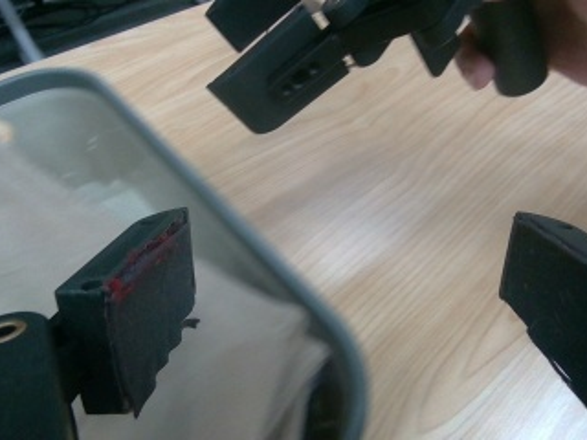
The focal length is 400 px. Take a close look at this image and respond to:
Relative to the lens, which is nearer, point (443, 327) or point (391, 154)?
point (443, 327)

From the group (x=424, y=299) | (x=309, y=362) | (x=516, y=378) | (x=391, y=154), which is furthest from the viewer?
(x=391, y=154)

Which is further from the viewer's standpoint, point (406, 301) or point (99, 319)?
point (406, 301)

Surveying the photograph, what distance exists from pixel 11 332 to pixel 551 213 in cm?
31.7

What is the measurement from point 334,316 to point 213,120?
0.255 m

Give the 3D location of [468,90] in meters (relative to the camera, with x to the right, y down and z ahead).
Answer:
(0.168, -0.124, 0.373)

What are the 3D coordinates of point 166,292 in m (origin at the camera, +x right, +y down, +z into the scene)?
(-0.027, 0.015, 0.086)

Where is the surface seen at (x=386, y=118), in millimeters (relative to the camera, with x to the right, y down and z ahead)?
(82, -90, 349)

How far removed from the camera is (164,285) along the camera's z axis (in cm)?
8.4

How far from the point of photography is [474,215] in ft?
0.917

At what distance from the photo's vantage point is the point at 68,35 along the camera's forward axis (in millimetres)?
1612

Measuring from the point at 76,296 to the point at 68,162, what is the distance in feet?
0.832

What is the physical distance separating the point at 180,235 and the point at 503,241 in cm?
24.3

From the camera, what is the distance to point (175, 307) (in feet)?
0.295

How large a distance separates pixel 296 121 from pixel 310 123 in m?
0.013

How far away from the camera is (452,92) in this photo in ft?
1.215

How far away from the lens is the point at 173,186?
0.667 feet

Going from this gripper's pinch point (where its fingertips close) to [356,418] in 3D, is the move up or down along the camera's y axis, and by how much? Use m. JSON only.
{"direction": "down", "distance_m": 0.055}

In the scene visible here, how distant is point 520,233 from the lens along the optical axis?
0.296 feet

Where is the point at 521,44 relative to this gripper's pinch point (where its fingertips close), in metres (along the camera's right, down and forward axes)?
(0.081, -0.081, 0.051)

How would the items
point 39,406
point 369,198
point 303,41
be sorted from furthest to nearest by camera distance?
point 369,198 → point 303,41 → point 39,406

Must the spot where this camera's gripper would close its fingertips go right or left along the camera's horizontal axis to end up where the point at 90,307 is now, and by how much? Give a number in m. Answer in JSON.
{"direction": "left", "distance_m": 0.048}

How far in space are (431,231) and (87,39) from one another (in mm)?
1763

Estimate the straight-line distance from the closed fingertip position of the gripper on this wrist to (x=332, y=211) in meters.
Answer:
0.173

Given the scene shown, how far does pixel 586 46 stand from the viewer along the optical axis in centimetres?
15.9

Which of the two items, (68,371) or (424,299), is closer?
(68,371)

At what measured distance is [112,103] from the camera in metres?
0.229
